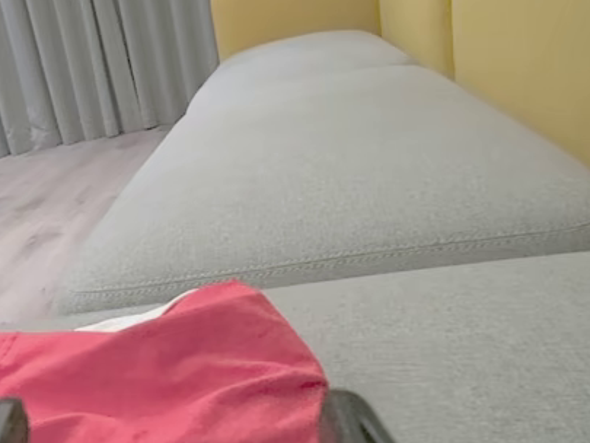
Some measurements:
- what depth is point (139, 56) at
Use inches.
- Depth: 148.7 inches.
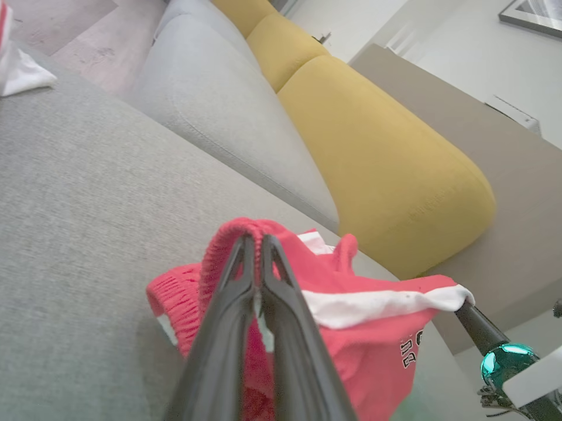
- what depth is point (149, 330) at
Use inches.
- Depth: 6.1 inches.
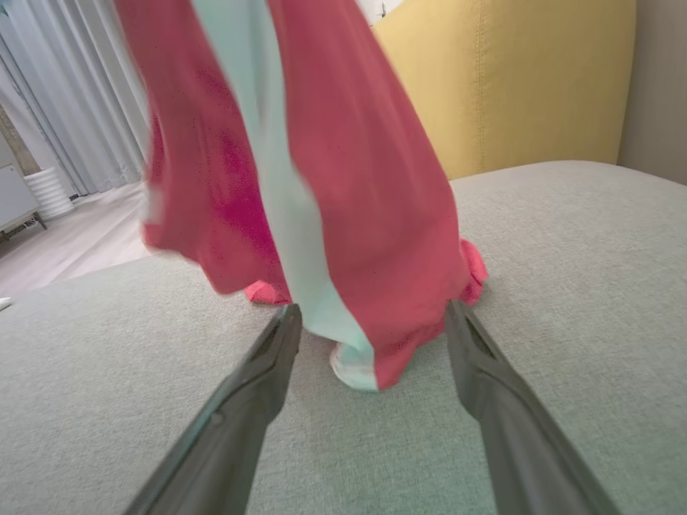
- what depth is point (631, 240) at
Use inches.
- Depth: 10.8 inches.
